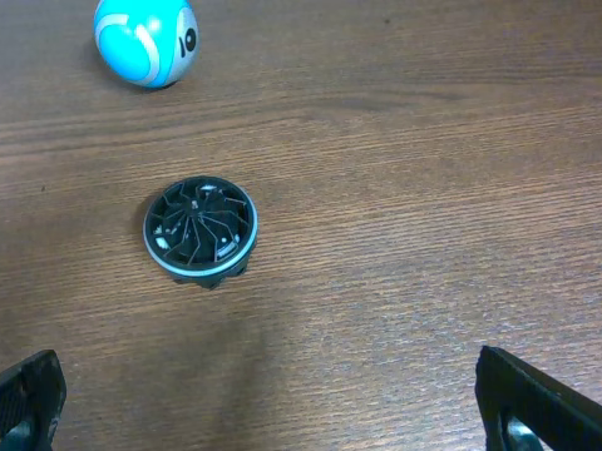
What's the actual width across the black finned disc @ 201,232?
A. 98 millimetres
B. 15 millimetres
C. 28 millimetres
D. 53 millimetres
D

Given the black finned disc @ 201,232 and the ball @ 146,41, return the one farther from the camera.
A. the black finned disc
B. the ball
B

